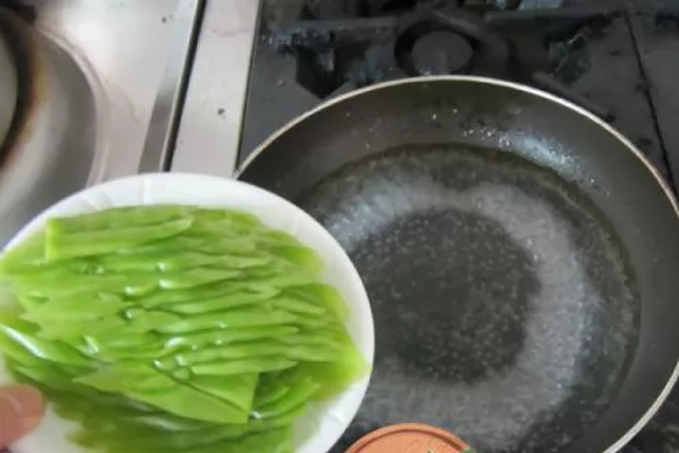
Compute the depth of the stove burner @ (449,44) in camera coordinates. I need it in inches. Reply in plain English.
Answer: The distance between the lens and the stove burner @ (449,44) is 35.0 in.
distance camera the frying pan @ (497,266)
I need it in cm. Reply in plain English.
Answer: From the viewpoint of this photo, the frying pan @ (497,266) is 82.7 cm away.
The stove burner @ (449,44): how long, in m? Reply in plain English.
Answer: The longest side of the stove burner @ (449,44) is approximately 0.084 m.
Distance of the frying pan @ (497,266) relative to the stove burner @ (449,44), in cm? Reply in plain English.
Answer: Measured in 3D, the distance from the stove burner @ (449,44) to the frying pan @ (497,266) is 18.2 cm.
